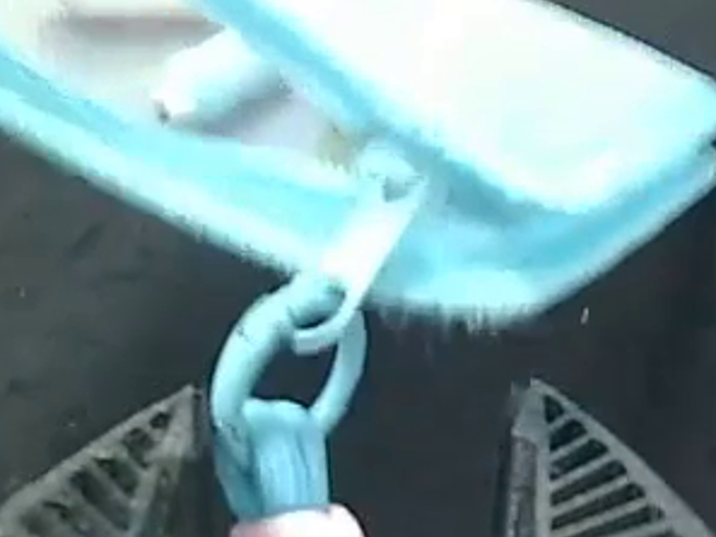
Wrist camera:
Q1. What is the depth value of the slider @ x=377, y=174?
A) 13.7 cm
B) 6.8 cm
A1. A) 13.7 cm

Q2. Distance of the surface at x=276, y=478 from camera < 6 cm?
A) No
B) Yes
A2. A) No

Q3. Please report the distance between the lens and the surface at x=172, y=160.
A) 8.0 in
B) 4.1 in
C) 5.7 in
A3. C) 5.7 in

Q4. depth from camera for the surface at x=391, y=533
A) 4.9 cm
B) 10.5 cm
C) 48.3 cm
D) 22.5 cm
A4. D) 22.5 cm

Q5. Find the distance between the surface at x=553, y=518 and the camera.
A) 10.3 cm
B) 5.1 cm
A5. A) 10.3 cm

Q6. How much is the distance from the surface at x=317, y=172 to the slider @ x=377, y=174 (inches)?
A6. 0.3 in.

